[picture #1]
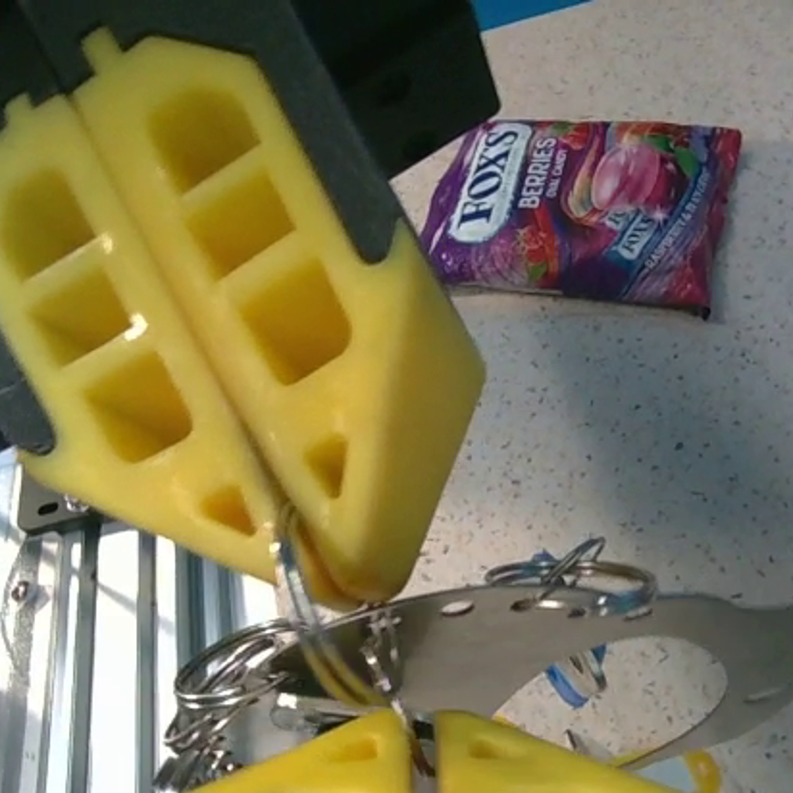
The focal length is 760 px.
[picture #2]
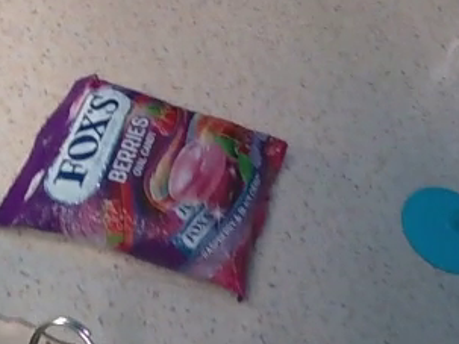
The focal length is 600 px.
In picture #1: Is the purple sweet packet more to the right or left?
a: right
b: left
a

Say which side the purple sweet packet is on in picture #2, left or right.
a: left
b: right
a

